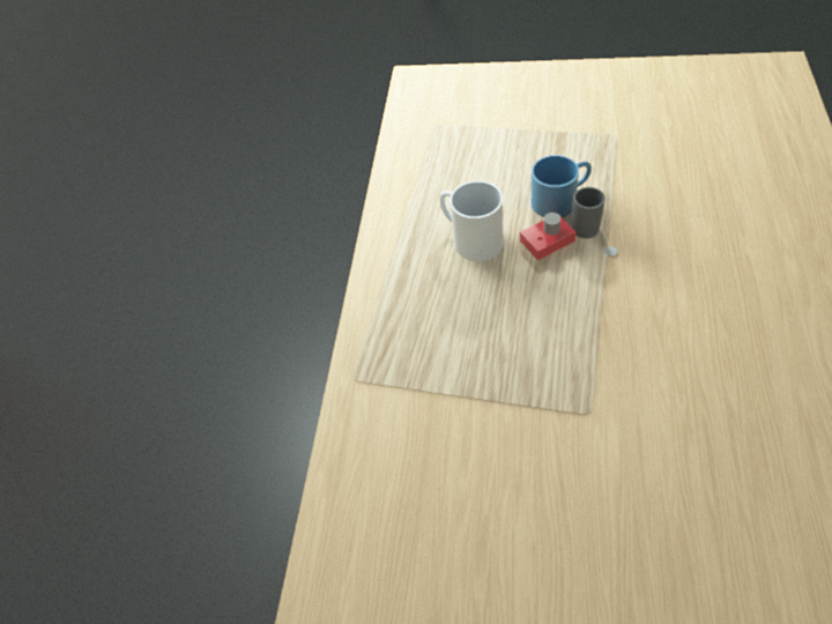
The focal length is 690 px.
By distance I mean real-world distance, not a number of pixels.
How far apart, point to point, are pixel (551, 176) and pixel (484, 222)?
21.4 centimeters

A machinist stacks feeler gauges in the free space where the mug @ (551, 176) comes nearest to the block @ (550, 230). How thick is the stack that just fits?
0.9 centimeters

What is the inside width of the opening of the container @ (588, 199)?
4.5 centimeters

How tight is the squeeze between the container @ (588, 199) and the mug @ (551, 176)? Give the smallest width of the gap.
1.8 centimeters

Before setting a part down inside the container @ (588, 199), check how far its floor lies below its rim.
6.8 centimeters

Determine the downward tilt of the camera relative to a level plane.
53°

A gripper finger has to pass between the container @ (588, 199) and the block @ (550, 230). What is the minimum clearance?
0.8 centimeters

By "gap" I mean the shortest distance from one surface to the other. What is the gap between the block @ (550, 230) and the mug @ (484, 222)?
2.7 centimeters

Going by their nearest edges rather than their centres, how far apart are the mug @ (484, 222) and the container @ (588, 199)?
11.7 centimeters

